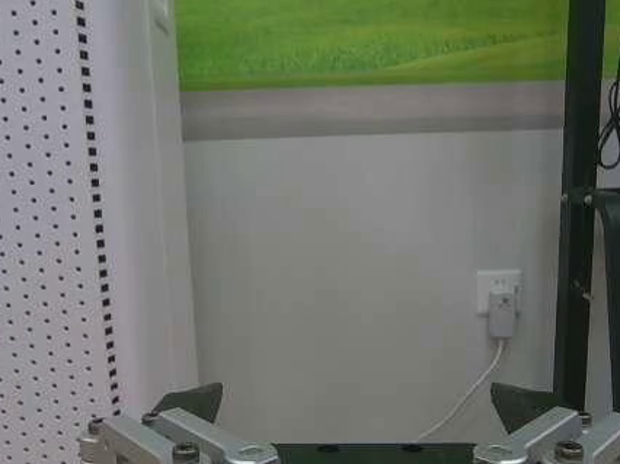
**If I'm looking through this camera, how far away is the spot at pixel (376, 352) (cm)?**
109.2 centimeters or so.

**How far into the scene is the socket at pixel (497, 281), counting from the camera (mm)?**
Its depth is about 1066 millimeters.

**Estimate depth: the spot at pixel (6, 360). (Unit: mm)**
Roughly 545 millimeters from the viewpoint.

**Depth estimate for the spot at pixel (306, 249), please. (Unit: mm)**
Depth: 1069 millimeters.

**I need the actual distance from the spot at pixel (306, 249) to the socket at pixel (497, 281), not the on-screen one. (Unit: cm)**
The distance is about 36.3 centimeters.

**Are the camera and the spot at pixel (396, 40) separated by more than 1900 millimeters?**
no

